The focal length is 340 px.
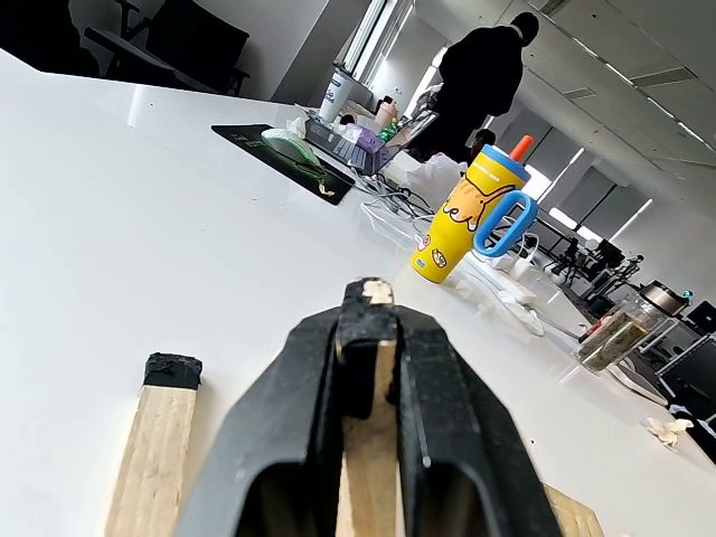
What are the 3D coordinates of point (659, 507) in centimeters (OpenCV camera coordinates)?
(31.6, 23.0, 35.8)

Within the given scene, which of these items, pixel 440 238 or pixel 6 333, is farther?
pixel 440 238

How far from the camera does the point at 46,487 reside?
4.89 inches

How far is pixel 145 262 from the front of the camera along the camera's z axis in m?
0.244

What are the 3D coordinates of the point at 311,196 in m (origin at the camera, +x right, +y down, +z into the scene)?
(-0.089, -0.161, 0.560)

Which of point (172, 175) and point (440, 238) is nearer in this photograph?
point (172, 175)

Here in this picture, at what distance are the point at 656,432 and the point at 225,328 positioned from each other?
0.657 m

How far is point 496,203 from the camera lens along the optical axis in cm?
48.4

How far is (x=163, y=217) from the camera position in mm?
298

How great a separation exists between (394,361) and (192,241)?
0.277m

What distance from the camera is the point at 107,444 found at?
5.76 inches

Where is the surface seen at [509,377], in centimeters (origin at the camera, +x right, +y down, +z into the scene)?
(17.6, 10.3, 41.6)

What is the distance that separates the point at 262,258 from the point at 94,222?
12.9cm

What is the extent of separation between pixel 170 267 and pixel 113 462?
0.486 ft

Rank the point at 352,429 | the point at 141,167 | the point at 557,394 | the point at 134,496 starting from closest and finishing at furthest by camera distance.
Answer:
the point at 352,429
the point at 134,496
the point at 141,167
the point at 557,394

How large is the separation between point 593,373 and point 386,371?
0.697 m

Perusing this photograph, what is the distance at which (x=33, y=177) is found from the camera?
0.249m

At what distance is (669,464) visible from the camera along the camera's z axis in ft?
1.530

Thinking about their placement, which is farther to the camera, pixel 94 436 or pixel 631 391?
pixel 631 391

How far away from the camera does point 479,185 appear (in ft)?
1.576

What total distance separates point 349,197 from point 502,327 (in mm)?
388

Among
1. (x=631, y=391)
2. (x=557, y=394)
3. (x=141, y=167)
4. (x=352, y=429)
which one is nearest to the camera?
(x=352, y=429)

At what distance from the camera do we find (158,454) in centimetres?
14.5
